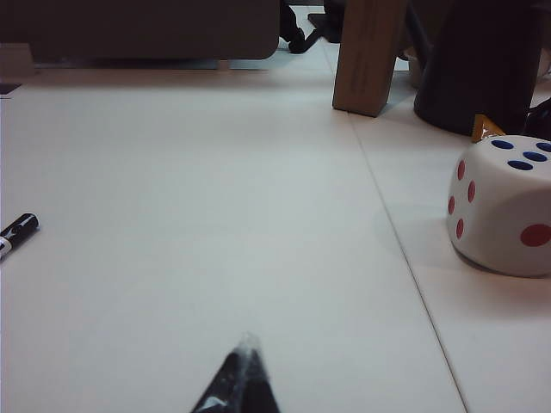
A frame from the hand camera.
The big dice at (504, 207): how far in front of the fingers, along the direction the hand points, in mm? 168 mm.
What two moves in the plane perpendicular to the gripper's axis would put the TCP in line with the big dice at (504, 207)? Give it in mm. Right 157 mm, down 59 mm.
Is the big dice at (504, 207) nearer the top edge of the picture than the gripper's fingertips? Yes.
